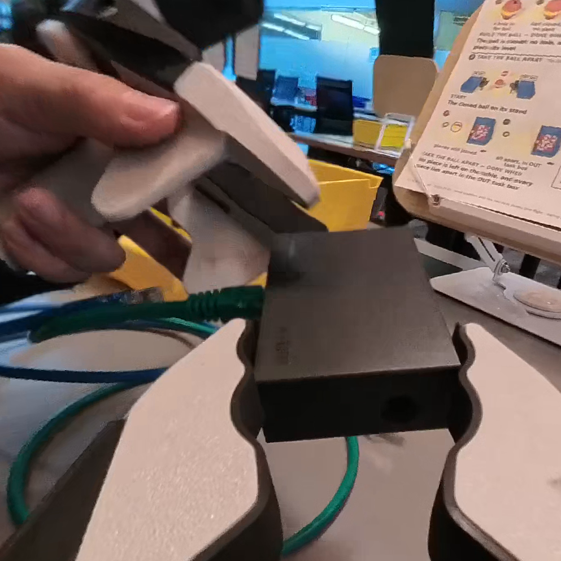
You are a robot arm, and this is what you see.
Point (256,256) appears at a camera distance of 0.214 metres.
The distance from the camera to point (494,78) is 0.447 metres.
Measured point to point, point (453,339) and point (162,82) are 0.122 metres apart.
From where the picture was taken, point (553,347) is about 0.395 metres away.
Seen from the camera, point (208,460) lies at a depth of 0.080 metres.
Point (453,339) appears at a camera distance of 0.117 metres.
